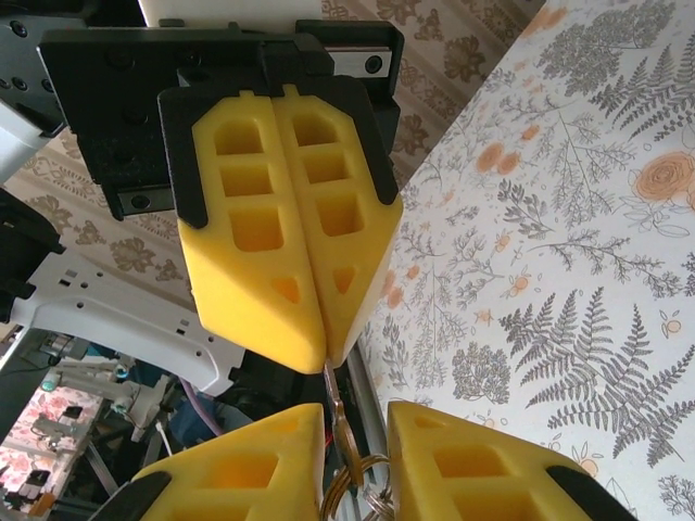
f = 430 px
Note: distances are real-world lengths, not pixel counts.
Question: How far is the spot at (471, 153) away from the spot at (209, 187)?
Answer: The 3D distance between the spot at (471, 153) and the spot at (209, 187) comes to 49.9 cm.

Question: For the log: distance between the spot at (142, 59) and the spot at (394, 20)?
Answer: As the crow flies, the spot at (142, 59) to the spot at (394, 20) is 60.5 cm.

Question: Give me the range from the camera to the spot at (97, 464).
Answer: The distance from the camera to the spot at (97, 464) is 311.2 cm.

Question: So how far away from us is the spot at (394, 20) in this picture?
Answer: The camera is separated from the spot at (394, 20) by 61.8 cm.

Question: Where along the depth axis is the spot at (616, 424), counting from the camera?
Answer: The distance between the camera and the spot at (616, 424) comes out to 25.2 cm.

Question: If I'm looking through this camera, how far away is the spot at (142, 59)?
Answer: In this image, the depth of the spot at (142, 59) is roughly 10.6 cm.

